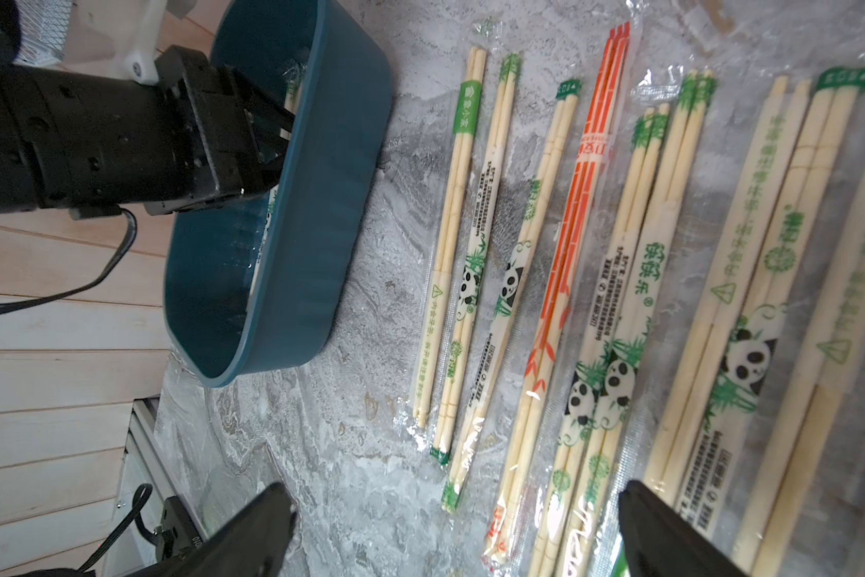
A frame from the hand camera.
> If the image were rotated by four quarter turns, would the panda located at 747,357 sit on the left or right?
Right
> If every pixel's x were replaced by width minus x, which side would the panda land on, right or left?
Left
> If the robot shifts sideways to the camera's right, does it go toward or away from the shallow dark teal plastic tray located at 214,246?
Away from
